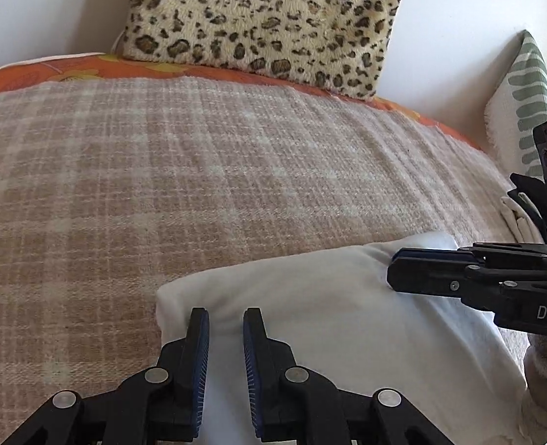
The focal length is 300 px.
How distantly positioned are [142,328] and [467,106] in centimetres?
92.1

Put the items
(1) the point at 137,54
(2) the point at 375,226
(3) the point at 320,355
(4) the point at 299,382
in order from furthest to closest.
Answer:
(1) the point at 137,54 > (2) the point at 375,226 > (3) the point at 320,355 > (4) the point at 299,382

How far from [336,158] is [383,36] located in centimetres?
26.5

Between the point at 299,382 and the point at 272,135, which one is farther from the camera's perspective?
the point at 272,135

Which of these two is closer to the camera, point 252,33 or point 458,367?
point 458,367

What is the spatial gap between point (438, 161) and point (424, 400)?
1.067 feet

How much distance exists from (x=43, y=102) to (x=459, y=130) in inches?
37.78

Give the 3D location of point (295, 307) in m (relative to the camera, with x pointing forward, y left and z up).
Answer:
(0.137, -0.011, -0.039)

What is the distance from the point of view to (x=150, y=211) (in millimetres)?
157

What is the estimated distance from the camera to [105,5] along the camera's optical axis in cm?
28.0

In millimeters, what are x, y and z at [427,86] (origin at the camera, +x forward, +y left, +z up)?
(590, -372, 317)

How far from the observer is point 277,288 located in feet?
0.458

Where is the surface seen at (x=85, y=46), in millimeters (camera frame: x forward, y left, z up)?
(310, 251, 257)

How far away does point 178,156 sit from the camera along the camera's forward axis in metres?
0.194

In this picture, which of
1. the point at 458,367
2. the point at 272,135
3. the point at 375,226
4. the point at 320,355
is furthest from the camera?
the point at 272,135

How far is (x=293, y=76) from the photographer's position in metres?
0.355

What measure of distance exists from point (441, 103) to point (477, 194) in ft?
1.320

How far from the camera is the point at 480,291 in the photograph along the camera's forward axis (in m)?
0.123

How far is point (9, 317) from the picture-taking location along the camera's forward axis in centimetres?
9.0

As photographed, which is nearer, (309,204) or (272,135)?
(309,204)

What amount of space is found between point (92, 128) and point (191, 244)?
0.410 ft

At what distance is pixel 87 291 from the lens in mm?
115

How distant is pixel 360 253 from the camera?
0.168 meters
